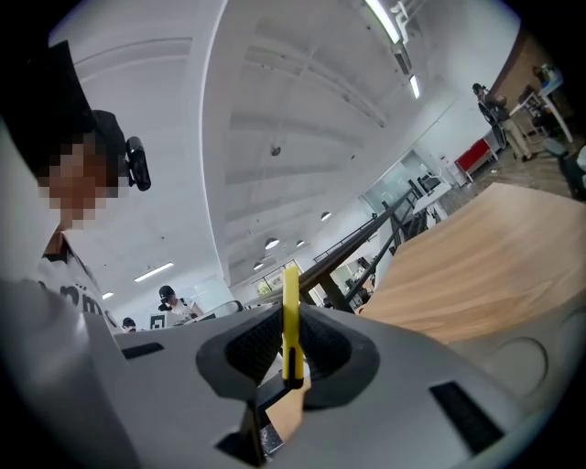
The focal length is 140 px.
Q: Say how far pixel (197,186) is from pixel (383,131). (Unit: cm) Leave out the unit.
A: 646
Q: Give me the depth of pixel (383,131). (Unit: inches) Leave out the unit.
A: 155
